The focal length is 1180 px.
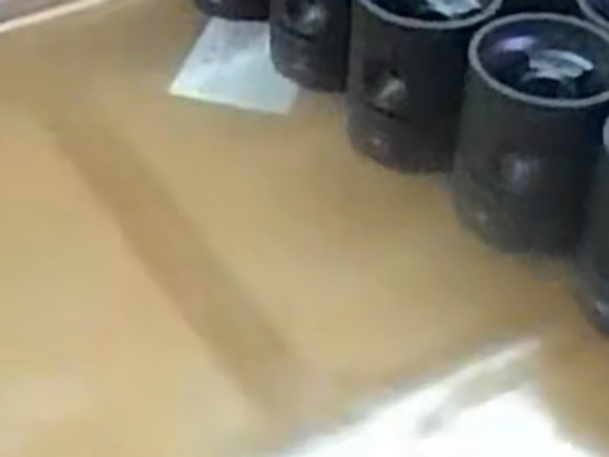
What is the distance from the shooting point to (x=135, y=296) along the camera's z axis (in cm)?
72.8

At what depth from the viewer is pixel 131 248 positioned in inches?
29.78

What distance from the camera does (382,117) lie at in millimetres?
758

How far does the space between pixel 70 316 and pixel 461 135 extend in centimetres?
25.8

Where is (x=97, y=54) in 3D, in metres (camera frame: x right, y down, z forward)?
(-0.152, -0.128, 0.866)

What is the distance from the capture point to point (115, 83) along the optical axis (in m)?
0.848

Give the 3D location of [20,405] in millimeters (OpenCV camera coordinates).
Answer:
(-151, 94, 634)

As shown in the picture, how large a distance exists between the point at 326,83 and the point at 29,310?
261 millimetres

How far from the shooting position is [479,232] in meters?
0.711

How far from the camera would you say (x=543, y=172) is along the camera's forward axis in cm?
67.0

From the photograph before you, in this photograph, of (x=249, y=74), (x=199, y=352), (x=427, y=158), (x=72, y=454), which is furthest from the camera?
(x=249, y=74)

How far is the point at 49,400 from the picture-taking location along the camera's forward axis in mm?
642

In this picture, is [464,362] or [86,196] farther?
[86,196]

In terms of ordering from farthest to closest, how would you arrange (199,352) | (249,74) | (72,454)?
(249,74) → (199,352) → (72,454)

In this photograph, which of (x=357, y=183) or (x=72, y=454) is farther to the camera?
(x=357, y=183)

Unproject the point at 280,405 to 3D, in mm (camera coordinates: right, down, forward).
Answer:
(-13, 95, 634)

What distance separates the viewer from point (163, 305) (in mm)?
713

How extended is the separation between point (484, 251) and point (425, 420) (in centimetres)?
12.9

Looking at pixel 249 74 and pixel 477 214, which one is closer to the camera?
pixel 477 214

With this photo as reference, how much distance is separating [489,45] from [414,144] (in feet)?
0.275

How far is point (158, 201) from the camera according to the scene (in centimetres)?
78.4

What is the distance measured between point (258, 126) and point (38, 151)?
0.151 metres
